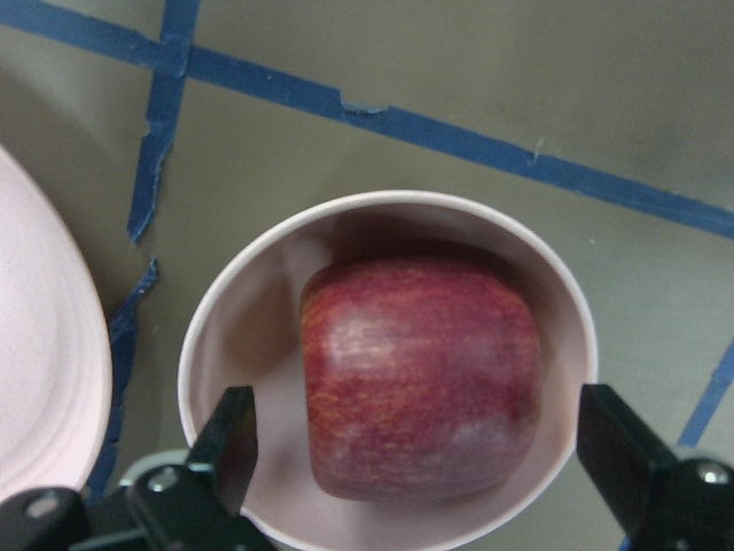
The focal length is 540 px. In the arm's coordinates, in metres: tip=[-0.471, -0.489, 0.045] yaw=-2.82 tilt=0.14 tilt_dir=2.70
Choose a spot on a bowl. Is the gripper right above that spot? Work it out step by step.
Bowl: at (241, 341)
Spot straight below the gripper: (414, 403)
Gap right in the image ≈ -0.053 m
Gap up in the image ≈ 0.015 m
Image right, in the arm's axes = (cos(yaw), sin(yaw)) = (cos(-2.82), sin(-2.82)) = (-0.949, -0.316)
Image up, in the arm's axes = (-sin(yaw), cos(yaw)) = (0.316, -0.949)
Move = gap right * image right + gap up * image up = -0.053 * (-0.949, -0.316) + 0.015 * (0.316, -0.949) = (0.055, 0.003) m
New position = tip + move = (-0.471, -0.489) + (0.055, 0.003) = (-0.416, -0.486) m
Length of the move = sqrt(0.055^2 + 0.003^2) = 0.055 m
Lined up (within 0.02 m)? 0.055 >= 0.02, so no
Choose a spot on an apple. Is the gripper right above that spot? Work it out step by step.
Apple: at (421, 344)
Spot straight below the gripper: (414, 403)
Gap right in the image ≈ -0.001 m
Gap up in the image ≈ 0.028 m
Image right, in the arm's axes = (cos(yaw), sin(yaw)) = (cos(-2.82), sin(-2.82)) = (-0.949, -0.316)
Image up, in the arm's axes = (-sin(yaw), cos(yaw)) = (0.316, -0.949)
Move = gap right * image right + gap up * image up = -0.001 * (-0.949, -0.316) + 0.028 * (0.316, -0.949) = (0.010, -0.026) m
New position = tip + move = (-0.471, -0.489) + (0.010, -0.026) = (-0.461, -0.515) m
Length of the move = sqrt(0.010^2 + (-0.026)^2) = 0.028 m
Lined up (within 0.02 m)? 0.028 >= 0.02, so no
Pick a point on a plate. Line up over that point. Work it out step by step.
Plate: at (54, 343)
Spot straight below the gripper: (414, 403)
Gap right in the image ≈ -0.123 m
Gap up in the image ≈ 0.007 m
Image right, in the arm's axes = (cos(yaw), sin(yaw)) = (cos(-2.82), sin(-2.82)) = (-0.949, -0.316)
Image up, in the arm's axes = (-sin(yaw), cos(yaw)) = (0.316, -0.949)
Move = gap right * image right + gap up * image up = -0.123 * (-0.949, -0.316) + 0.007 * (0.316, -0.949) = (0.119, 0.032) m
New position = tip + move = (-0.471, -0.489) + (0.119, 0.032) = (-0.352, -0.457) m
Length of the move = sqrt(0.119^2 + 0.032^2) = 0.123 m
Lined up to begin with (within 0.02 m)? 0.123 >= 0.02, so no
